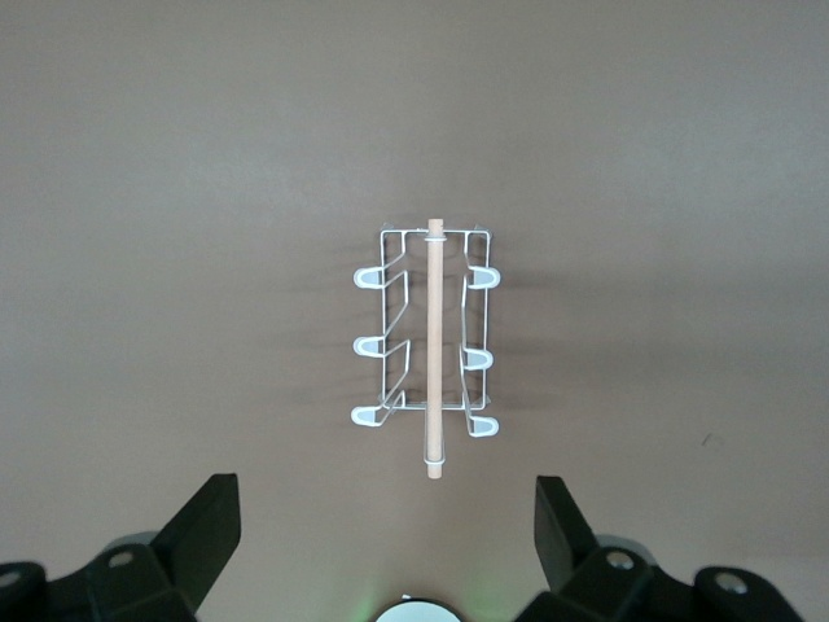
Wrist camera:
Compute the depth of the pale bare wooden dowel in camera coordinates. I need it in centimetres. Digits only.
44.6
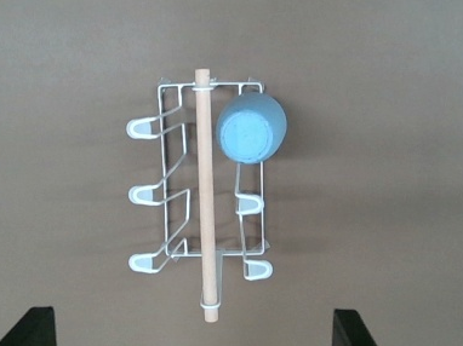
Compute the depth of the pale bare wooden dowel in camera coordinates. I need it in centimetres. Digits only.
43.1
